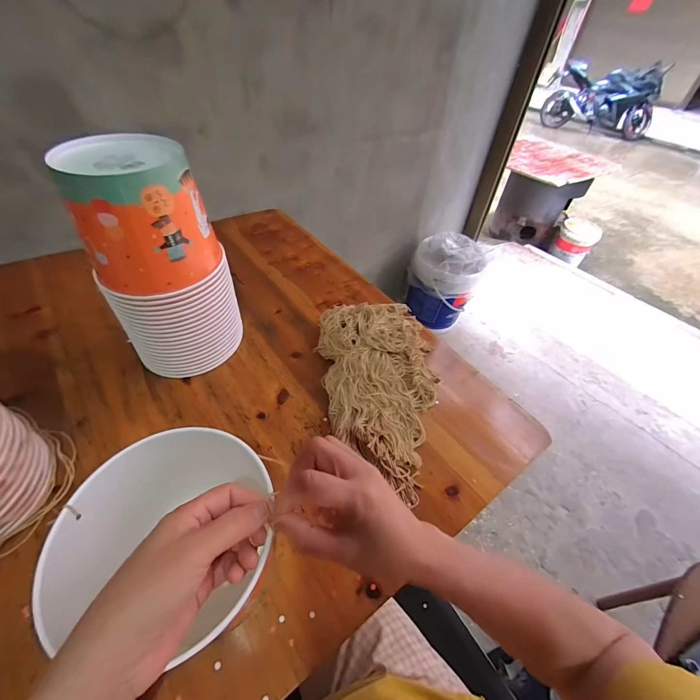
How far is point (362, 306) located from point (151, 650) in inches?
18.71

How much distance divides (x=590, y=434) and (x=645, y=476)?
20.1 cm

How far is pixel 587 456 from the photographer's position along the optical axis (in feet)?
4.028

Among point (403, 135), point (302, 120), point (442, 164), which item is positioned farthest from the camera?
point (442, 164)

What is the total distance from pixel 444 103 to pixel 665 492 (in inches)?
60.29

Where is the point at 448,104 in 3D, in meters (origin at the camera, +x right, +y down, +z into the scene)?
(0.335, -0.840, 1.127)

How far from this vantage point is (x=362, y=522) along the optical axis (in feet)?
0.752

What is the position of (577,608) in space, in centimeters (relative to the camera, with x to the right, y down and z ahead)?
(19.9, 22.6, 28.8)

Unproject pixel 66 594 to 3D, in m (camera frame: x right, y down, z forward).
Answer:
(-0.197, 0.170, 0.229)

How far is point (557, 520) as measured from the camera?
1.050m

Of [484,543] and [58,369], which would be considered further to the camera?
[484,543]

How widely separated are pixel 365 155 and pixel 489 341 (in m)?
0.996

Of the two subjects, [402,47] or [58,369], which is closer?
[58,369]

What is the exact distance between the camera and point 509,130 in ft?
4.363

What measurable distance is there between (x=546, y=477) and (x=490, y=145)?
133.5 cm

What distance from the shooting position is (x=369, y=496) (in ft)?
0.771

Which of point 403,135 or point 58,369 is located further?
point 403,135

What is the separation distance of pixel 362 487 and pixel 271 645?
0.687 feet

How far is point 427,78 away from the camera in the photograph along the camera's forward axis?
3.359 feet

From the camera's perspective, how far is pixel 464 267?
4.280 ft

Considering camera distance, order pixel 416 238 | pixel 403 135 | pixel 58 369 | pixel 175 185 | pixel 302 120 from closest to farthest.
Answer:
pixel 175 185, pixel 58 369, pixel 302 120, pixel 403 135, pixel 416 238

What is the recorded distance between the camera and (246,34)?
70.1cm

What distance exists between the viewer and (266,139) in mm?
862
